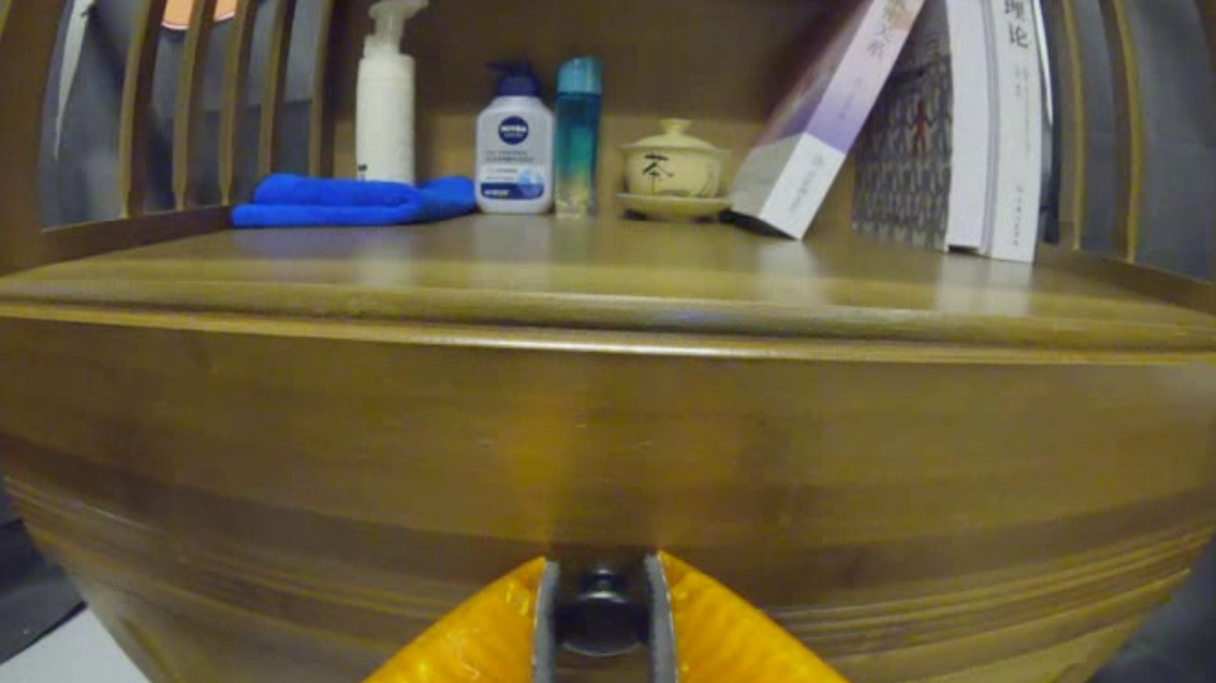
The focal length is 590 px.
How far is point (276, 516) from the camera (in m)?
0.129
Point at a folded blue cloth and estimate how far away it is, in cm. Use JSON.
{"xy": [352, 199], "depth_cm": 34.4}
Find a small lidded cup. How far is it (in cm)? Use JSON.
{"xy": [674, 166], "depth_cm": 42.0}
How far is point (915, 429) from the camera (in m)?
0.117
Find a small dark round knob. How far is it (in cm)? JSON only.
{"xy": [600, 608], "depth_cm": 11.0}
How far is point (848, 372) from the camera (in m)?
0.113
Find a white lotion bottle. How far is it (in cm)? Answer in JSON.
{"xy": [516, 144], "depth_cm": 44.8}
